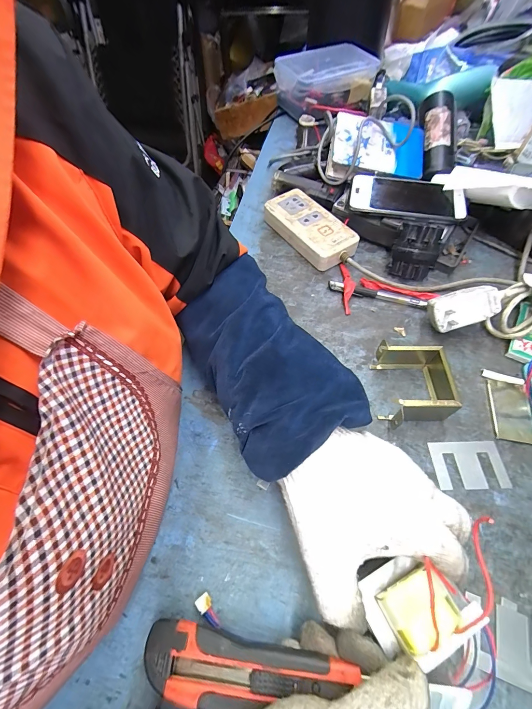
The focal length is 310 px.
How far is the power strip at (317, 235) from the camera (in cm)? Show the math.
Endpoints: (275, 196), (344, 258)
Physical span ≈ 13.9 cm
Apparent span = √((344 - 275)² + (258 - 196)²) = 93 px
Distance from the camera = focal length × physical span / apparent span = 310 × 13.9 / 93 = 46.3 cm
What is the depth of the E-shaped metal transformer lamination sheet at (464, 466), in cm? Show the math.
Endpoints: (433, 467), (504, 464)
Physical span ≈ 6.8 cm
Apparent span = √((504 - 433)² + (467 - 464)²) = 71 px
Distance from the camera = focal length × physical span / apparent span = 310 × 6.8 / 71 = 29.7 cm
